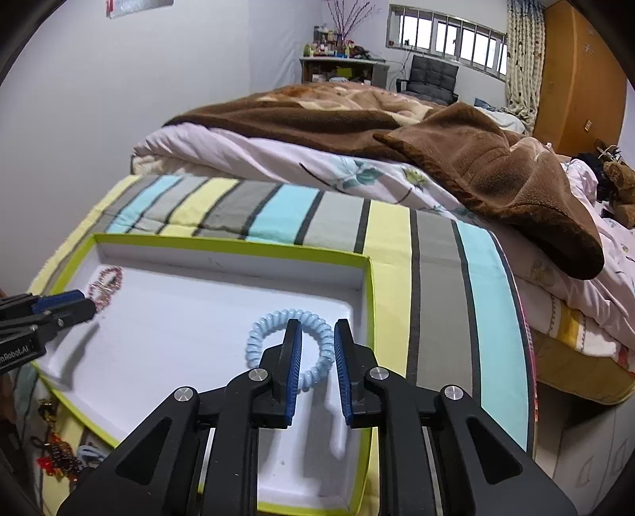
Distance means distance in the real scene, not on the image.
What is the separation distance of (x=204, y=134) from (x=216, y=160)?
0.313 ft

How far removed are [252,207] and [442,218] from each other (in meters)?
0.207

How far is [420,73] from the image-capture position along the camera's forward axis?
60.43 inches

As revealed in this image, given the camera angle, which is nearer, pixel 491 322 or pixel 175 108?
pixel 491 322

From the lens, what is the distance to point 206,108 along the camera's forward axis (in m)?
0.549

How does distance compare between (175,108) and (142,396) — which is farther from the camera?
(175,108)

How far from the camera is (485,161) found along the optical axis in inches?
13.94

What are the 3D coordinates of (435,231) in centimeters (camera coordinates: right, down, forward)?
(12.4, -3.7, 22.9)

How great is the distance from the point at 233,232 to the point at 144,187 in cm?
21.2

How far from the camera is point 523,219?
0.255 metres

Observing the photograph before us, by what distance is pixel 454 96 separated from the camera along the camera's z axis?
4.671ft

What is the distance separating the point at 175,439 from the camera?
0.146 feet

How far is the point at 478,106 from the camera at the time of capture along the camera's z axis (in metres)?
1.520

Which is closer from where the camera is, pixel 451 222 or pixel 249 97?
pixel 451 222

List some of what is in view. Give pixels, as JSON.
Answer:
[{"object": "blue coil hair tie", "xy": [278, 332]}]

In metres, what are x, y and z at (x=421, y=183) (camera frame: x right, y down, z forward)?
(0.179, -0.141, 0.369)

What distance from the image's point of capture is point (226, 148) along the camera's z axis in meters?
0.448

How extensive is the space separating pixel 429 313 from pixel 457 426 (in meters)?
0.127
